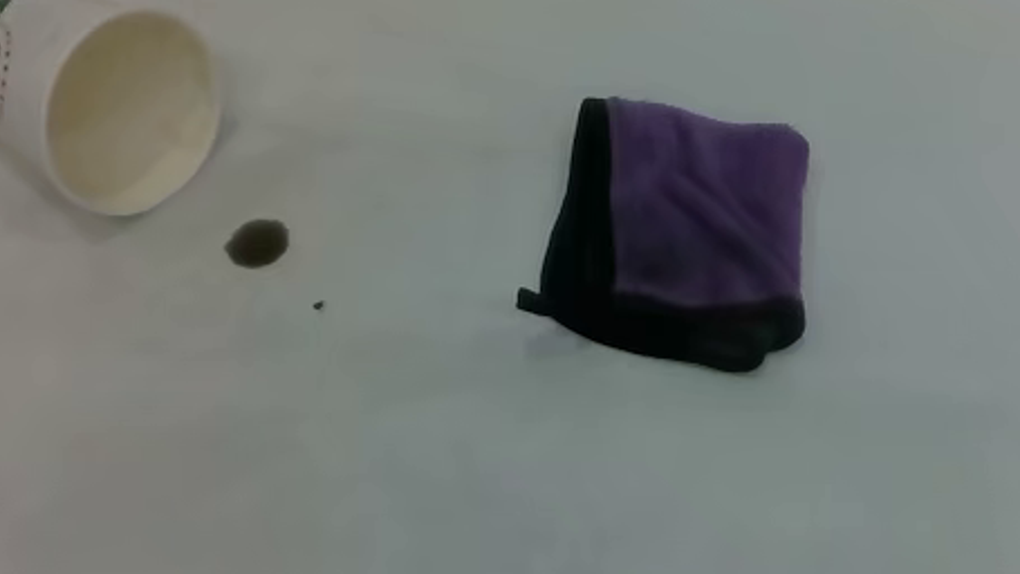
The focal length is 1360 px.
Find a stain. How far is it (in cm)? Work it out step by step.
Pixel: (258, 241)
Opposite edges: (227, 244), (288, 244)
Span in the image = 288 - 227 = 61 px
Real span ≈ 2.6 cm
Depth = focal length · real span / span in the image = 1360 · 2.6 / 61 = 58.0 cm
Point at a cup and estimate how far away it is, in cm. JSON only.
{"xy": [95, 88], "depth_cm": 57.9}
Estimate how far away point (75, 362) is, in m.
0.564
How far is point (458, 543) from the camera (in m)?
0.521
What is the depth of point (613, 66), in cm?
65.3
